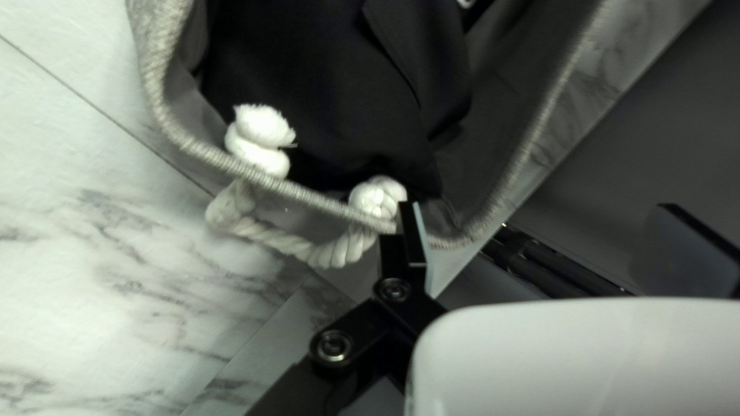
So how far away from us is the sweatshirt at (308,69) in this picture? In inches, please. A rough figure will do.
Answer:
9
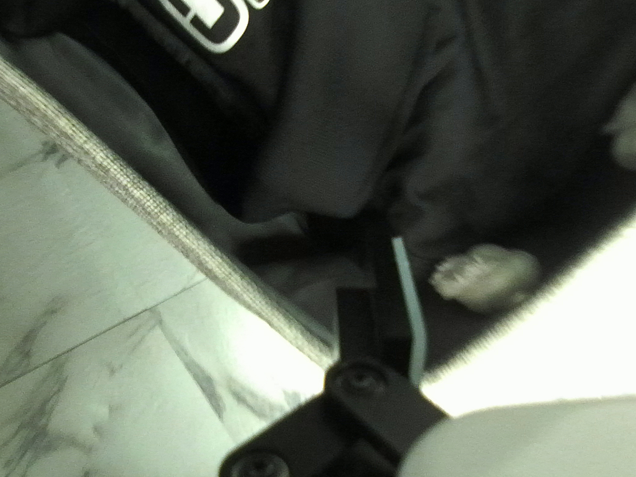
So how far away from us is the point at (543,448) in this picture? In inches, please. A rough figure will do.
Answer:
3
